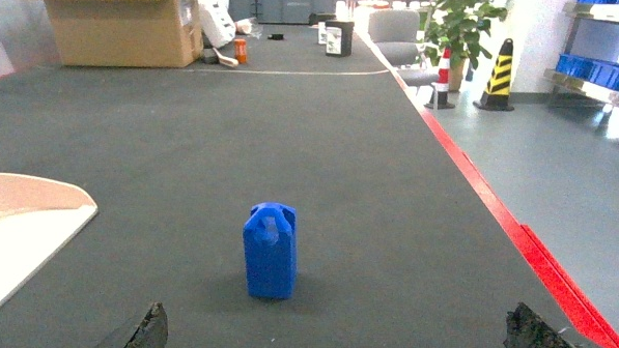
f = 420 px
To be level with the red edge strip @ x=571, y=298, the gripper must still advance 26 cm.
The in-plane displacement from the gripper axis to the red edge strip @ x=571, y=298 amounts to 27 cm to the right and 21 cm down.
